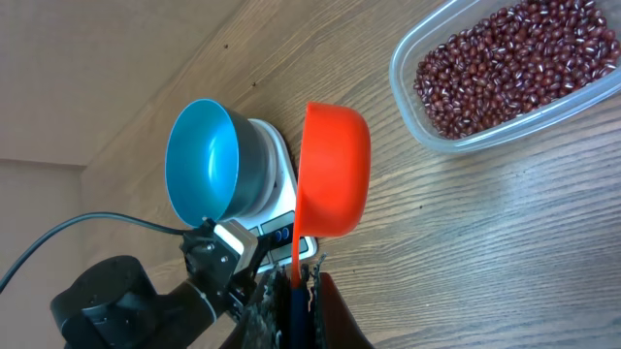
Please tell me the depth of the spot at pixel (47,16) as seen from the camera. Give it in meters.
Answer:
0.467
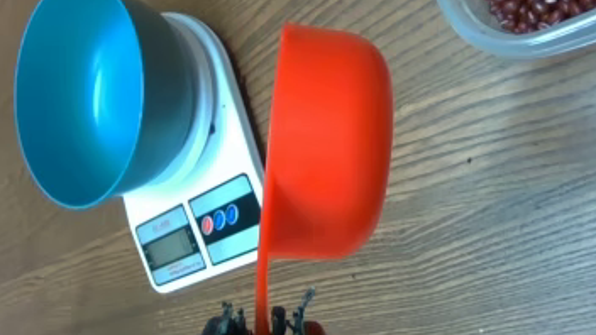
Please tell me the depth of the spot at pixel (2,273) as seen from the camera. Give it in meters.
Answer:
0.669
